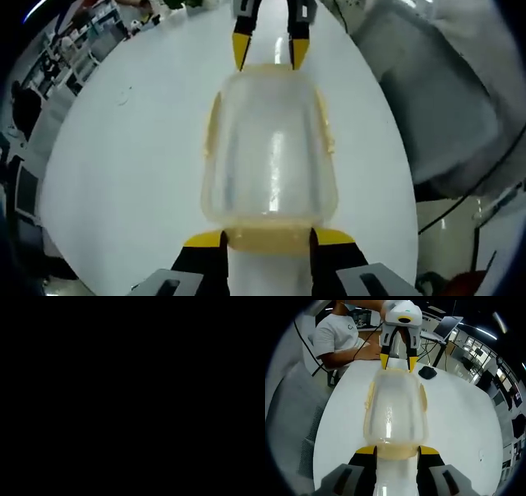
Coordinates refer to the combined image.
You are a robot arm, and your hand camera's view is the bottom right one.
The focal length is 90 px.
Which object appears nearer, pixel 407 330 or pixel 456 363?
pixel 407 330

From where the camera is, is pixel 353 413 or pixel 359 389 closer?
pixel 353 413

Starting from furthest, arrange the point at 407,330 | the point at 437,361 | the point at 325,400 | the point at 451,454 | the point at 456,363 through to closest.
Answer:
the point at 456,363 > the point at 437,361 > the point at 325,400 > the point at 451,454 > the point at 407,330

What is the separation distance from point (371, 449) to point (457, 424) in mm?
290

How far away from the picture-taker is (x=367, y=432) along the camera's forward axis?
0.584ft

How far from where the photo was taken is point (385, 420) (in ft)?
0.63

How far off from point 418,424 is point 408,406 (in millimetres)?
56

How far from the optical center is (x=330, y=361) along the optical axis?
0.37m

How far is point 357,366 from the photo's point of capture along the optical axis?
320 mm

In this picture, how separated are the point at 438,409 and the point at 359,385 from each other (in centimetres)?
27.7

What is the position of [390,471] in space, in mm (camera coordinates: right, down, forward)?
(-11, 153, 148)

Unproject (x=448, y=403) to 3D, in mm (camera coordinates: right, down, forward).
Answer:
(201, -1, 287)

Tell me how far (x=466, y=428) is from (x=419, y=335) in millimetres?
349

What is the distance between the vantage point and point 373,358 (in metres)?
0.36

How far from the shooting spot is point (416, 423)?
21.3 centimetres

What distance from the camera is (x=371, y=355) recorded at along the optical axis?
34.3 centimetres

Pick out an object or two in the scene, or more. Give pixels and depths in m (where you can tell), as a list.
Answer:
- white shirt [338, 335]
- black mouse [428, 372]: 0.329 m
- laptop [445, 327]

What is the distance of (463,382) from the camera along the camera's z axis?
0.42m
